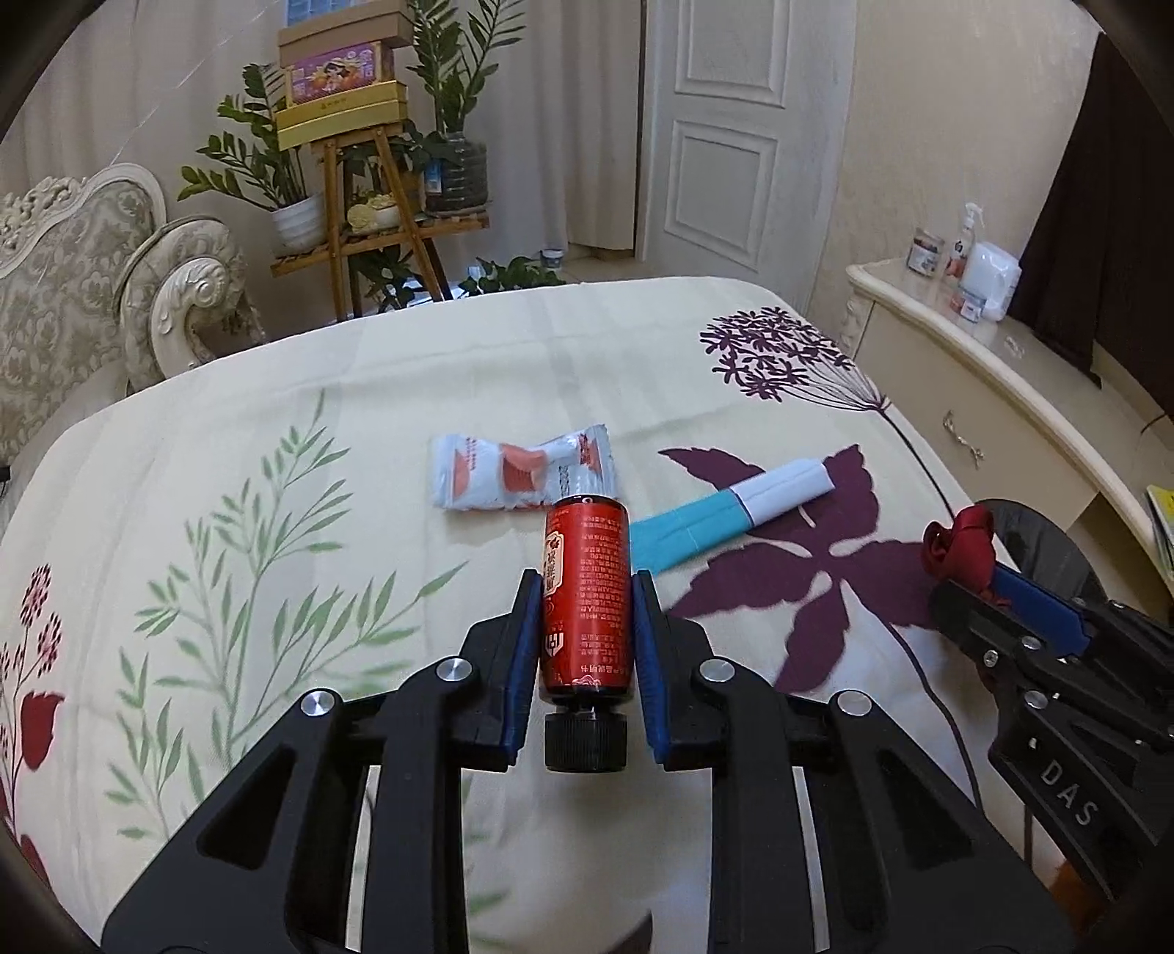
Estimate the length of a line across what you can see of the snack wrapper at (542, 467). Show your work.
Actual size ~ 7.2 cm
Endpoints: (432, 475), (613, 463)
Apparent size = sqrt((613 - 432)**2 + (475 - 463)**2) = 181 px
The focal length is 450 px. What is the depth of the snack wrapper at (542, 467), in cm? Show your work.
Depth = focal length * actual size / apparent size = 450 * 7.2 / 181 = 17.9 cm
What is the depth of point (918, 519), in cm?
16.8
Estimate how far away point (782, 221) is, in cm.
128.6
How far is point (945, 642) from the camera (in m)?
0.127
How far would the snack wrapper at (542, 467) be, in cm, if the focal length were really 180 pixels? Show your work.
Depth = focal length * actual size / apparent size = 180 * 7.2 / 181 = 7.2 cm
